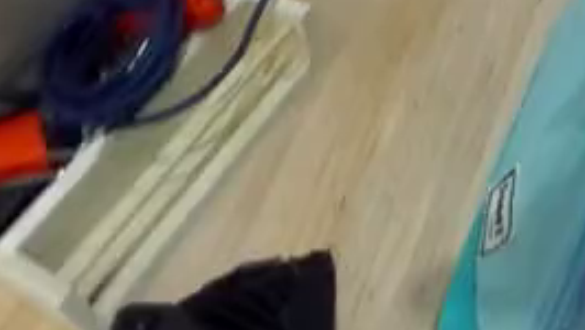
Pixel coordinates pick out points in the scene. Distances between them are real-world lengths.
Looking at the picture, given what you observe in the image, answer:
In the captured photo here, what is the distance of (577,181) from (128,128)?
0.20 metres

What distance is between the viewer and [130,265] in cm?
36.5

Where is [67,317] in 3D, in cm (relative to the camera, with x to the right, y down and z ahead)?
(-9.2, 6.3, 33.1)

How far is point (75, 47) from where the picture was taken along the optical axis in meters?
0.41

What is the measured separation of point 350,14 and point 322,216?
13.0 centimetres

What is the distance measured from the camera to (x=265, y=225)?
375 mm

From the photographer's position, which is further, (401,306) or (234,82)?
(234,82)

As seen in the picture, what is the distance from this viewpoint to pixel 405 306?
34.0cm

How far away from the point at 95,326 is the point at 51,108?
10.4cm

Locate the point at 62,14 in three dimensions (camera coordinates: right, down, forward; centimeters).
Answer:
(-11.0, -7.2, 39.9)

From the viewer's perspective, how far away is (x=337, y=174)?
385mm

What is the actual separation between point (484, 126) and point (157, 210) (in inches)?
6.37

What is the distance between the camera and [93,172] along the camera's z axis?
0.36 m

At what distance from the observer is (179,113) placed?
361 mm

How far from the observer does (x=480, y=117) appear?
0.39 m

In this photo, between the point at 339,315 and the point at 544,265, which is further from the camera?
the point at 339,315

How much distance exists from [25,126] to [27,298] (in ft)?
0.26

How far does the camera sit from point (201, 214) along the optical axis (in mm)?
383

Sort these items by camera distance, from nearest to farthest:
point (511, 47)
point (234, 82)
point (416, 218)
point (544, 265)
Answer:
point (544, 265) < point (416, 218) < point (234, 82) < point (511, 47)

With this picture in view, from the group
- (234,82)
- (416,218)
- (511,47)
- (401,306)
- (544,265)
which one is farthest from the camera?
(511,47)

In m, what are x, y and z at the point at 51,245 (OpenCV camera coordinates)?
(-0.105, 0.035, 0.355)

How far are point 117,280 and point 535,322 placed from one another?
0.19 m
